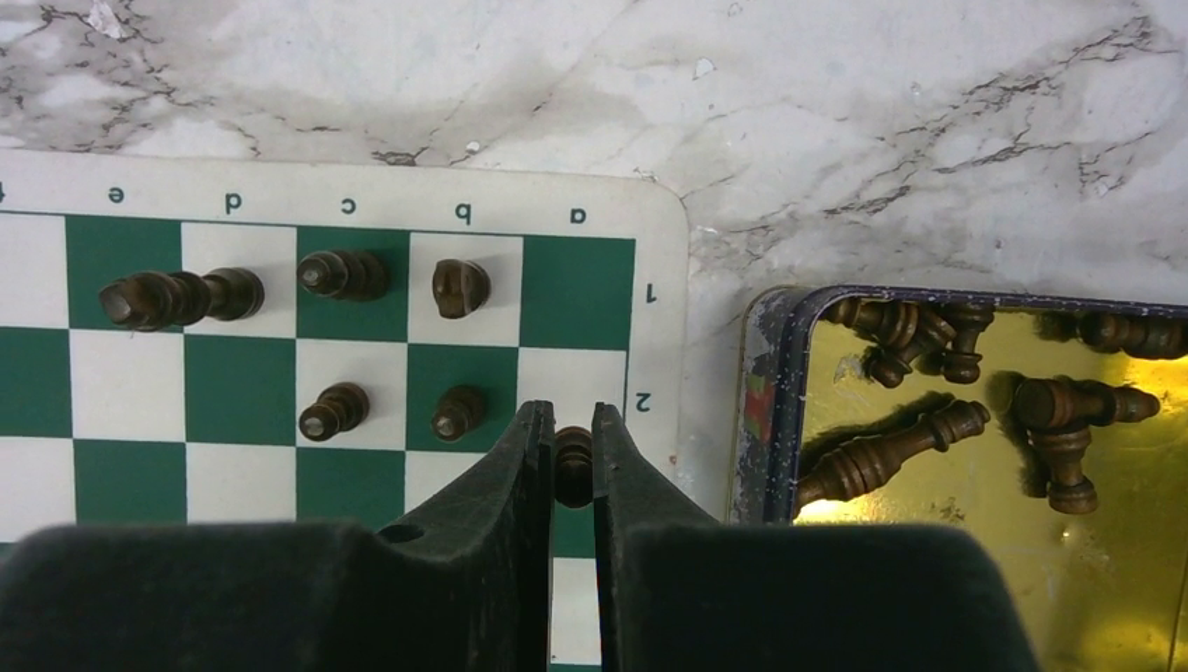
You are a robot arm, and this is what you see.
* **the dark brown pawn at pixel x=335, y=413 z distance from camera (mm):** 185
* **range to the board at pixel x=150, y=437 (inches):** 8.0
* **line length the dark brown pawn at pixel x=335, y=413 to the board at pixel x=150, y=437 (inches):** 2.9
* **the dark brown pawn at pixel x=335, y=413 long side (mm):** 25
